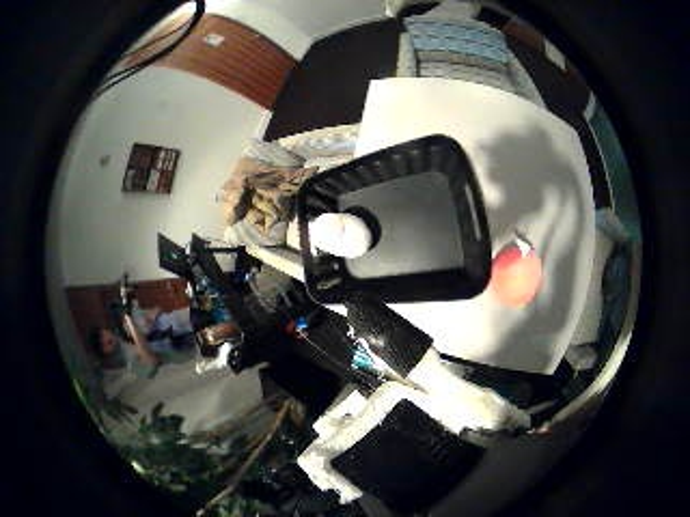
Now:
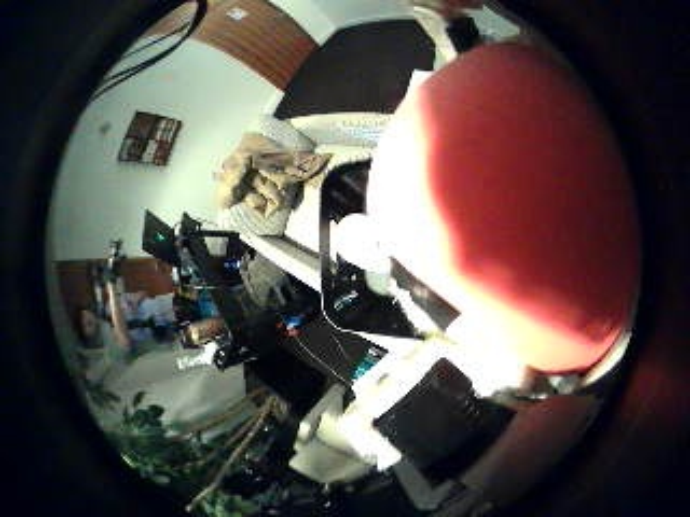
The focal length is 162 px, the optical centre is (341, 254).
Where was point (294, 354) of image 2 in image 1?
[308, 358]
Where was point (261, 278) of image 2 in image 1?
[269, 287]
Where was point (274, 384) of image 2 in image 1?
[291, 388]
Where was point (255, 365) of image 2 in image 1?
[271, 372]
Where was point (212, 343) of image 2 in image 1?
[226, 345]
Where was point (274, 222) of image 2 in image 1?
[275, 234]
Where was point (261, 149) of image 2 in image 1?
[256, 170]
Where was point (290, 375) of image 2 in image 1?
[305, 378]
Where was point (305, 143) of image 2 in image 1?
[294, 160]
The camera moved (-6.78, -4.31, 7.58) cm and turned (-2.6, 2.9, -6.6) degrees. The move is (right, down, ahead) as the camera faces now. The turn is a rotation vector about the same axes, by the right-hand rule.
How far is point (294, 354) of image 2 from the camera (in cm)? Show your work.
Same point in image 1: (308, 358)
Lens distortion: too large to triangulate
Depth by eye ~ 145.5 cm
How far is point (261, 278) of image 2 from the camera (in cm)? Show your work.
Same point in image 1: (269, 287)
Lens distortion: small
With the camera's turn undone = (269, 287) rotated by (2.6, -2.9, 6.6) degrees = (257, 271)
Disparity in y = 271 - 278 = -7 px, too small to triangulate
Depth by eye ~ 109.0 cm
